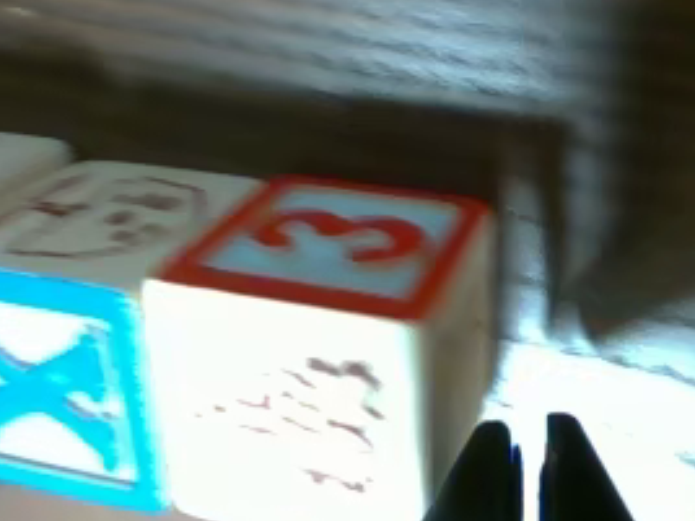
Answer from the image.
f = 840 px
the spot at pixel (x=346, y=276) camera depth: 9.0 cm
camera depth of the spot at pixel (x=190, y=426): 9.7 cm
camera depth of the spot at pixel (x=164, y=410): 9.8 cm
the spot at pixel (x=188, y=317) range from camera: 9.1 cm
